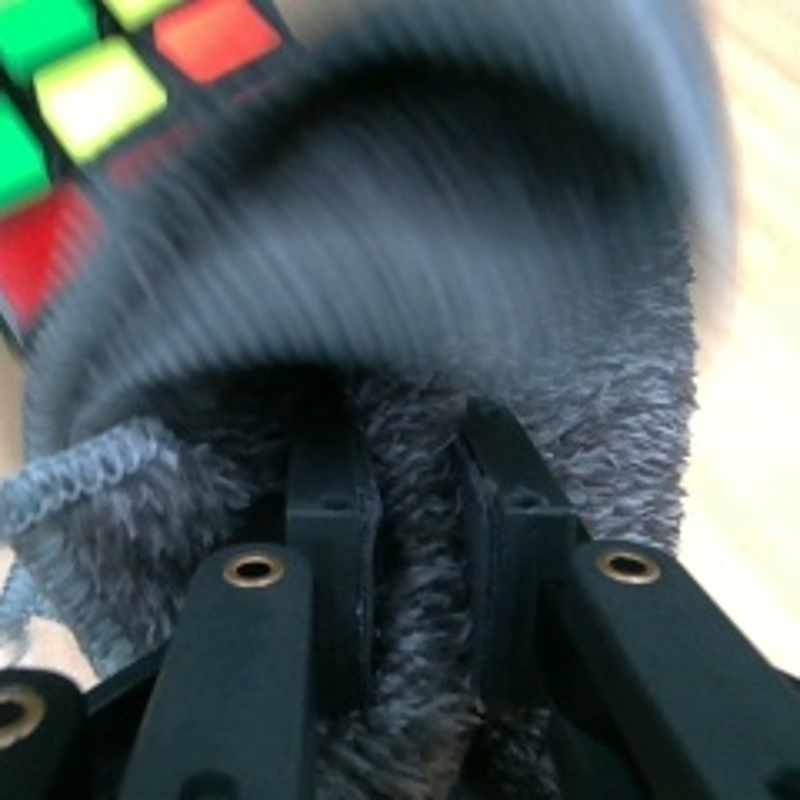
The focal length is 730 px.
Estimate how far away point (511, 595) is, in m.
0.075
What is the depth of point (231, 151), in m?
0.083
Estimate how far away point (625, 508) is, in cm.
9.6
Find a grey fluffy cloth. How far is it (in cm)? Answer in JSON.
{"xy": [415, 231], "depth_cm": 8.5}
